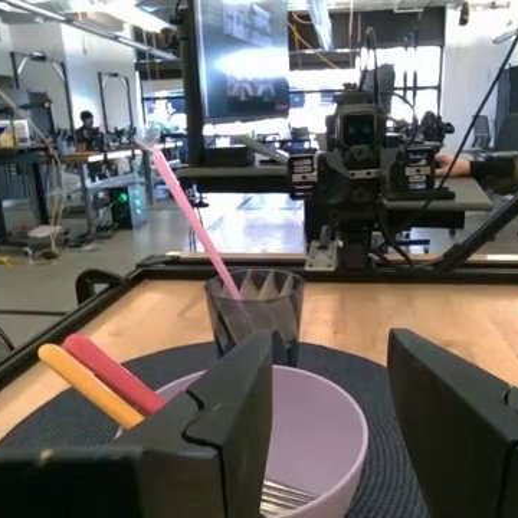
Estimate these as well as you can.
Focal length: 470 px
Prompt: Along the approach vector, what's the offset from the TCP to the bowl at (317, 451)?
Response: 148 millimetres

